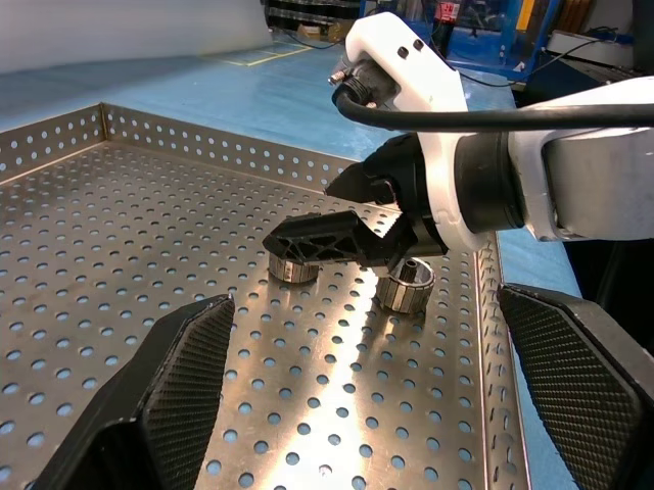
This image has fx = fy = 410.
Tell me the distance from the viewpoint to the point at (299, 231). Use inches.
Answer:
9 in
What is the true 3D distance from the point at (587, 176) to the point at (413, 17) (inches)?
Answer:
47 in
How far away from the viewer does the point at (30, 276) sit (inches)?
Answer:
9 in
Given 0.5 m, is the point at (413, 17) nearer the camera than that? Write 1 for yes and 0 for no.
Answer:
0
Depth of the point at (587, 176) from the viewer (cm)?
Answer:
13 cm
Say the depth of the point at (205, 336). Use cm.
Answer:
9 cm
